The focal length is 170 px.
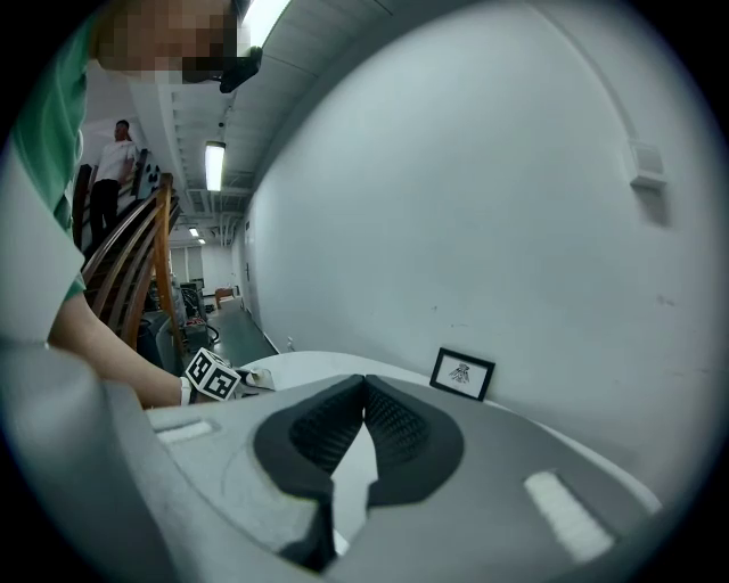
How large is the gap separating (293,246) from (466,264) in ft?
3.608

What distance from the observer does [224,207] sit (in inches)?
108.98

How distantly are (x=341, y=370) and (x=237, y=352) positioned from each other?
7.679 ft

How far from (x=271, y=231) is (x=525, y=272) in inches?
71.86

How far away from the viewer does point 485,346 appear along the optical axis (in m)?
0.366

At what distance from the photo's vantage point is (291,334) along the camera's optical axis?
137.5cm

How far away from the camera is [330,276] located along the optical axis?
2.723 feet

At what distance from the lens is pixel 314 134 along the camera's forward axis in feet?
2.782

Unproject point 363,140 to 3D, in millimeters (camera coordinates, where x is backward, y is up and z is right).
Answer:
(-581, 621, -9)

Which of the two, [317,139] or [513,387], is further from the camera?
[317,139]

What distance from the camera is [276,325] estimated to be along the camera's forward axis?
170.6 centimetres

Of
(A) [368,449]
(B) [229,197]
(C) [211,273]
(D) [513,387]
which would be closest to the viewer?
(A) [368,449]

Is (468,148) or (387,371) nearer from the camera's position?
(468,148)

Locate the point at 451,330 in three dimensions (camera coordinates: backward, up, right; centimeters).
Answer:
(-43.4, -10.9, 23.2)

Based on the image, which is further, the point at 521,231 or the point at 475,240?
the point at 475,240

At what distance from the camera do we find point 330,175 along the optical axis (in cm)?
76.2

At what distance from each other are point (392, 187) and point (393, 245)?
0.200 meters

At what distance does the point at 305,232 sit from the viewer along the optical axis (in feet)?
3.235

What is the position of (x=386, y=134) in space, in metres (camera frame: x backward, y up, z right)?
(-0.501, 0.570, 0.076)

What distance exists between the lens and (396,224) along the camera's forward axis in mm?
530

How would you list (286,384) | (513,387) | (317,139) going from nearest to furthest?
(513,387) < (286,384) < (317,139)

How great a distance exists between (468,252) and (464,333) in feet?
0.680

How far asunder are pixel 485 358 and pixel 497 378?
0.205 ft
